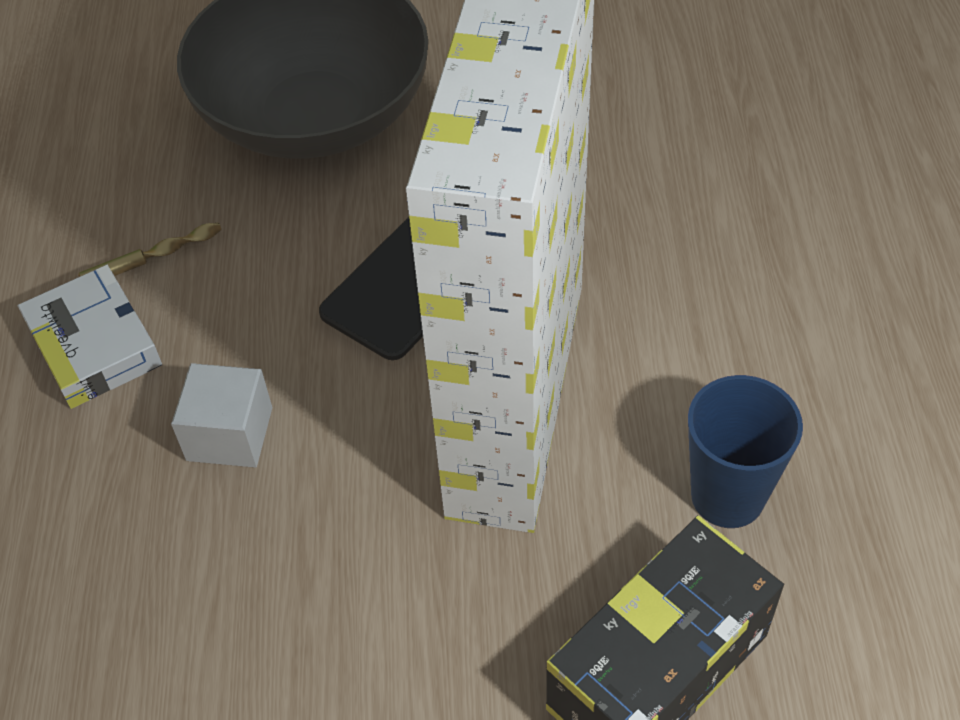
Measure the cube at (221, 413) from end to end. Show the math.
Physical size ≈ 6.6 cm
Endpoints: (217, 463), (226, 366)
Apparent size = √((226 − 217)² + (463 − 366)²) = 97 px
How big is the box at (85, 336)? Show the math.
Physical size ≈ 6.8 cm
Endpoints: (44, 357), (134, 313)
Apparent size = √((134 − 44)² + (357 − 313)²) = 100 px
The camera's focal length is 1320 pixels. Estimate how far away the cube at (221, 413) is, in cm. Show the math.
Distance = focal length × physical size / apparent size = 1320 × 6.6 / 97 = 89.8 cm
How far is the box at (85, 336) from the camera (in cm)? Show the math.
Distance = focal length × physical size / apparent size = 1320 × 6.8 / 100 = 89.8 cm
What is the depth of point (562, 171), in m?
0.717
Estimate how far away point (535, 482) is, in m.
0.815
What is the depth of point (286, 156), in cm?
101.8
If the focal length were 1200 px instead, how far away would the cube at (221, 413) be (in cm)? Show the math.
Distance = focal length × physical size / apparent size = 1200 × 6.6 / 97 = 81.6 cm
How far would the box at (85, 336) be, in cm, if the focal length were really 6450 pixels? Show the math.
Distance = focal length × physical size / apparent size = 6450 × 6.8 / 100 = 438.6 cm
